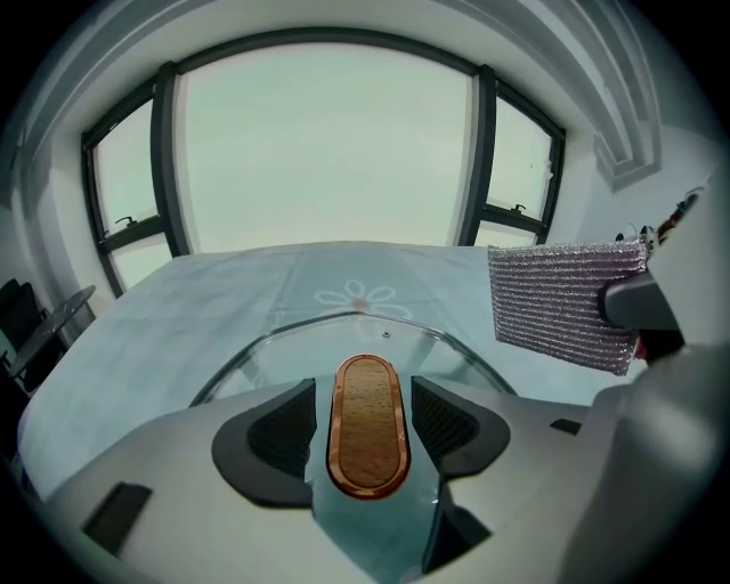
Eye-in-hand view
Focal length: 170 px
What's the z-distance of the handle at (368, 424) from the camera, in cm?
6.9
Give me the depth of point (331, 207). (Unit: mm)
787
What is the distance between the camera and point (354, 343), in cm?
20.3
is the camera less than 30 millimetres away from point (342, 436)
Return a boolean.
False
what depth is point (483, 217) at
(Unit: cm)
85.1
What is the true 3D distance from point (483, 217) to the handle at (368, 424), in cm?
117.4
